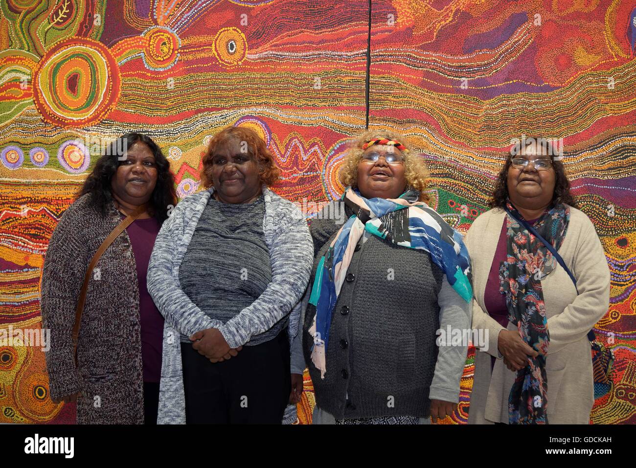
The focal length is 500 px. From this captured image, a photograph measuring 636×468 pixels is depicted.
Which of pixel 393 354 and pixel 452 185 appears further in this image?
pixel 452 185

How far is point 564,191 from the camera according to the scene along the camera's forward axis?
2.55 meters

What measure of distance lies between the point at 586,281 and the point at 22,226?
342 cm

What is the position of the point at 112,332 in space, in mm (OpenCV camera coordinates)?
(-968, 463, 2352)

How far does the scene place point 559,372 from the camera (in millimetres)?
2344

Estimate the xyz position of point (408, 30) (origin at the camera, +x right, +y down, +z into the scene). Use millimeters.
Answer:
(586, -1322, 3236)

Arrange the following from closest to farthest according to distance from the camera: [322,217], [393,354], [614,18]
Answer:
[393,354] → [322,217] → [614,18]

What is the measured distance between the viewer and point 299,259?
222cm

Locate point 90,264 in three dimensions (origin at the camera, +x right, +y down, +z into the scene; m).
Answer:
(-1.10, 0.15, 2.41)

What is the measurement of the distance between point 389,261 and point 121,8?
104 inches

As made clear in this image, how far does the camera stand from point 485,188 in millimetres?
3188

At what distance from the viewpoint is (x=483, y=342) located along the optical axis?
234cm

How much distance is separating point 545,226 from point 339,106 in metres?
1.50

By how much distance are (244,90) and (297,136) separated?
1.56ft

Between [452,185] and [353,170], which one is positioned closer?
[353,170]

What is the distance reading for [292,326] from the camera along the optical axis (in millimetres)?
2391

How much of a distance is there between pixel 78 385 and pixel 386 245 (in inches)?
61.8

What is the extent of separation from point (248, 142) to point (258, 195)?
27 cm

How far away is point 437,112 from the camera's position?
10.6 feet

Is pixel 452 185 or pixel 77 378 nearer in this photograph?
pixel 77 378

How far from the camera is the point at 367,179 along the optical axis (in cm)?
248

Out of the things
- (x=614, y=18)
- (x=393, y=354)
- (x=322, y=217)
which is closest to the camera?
(x=393, y=354)

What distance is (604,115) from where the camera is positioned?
316 centimetres
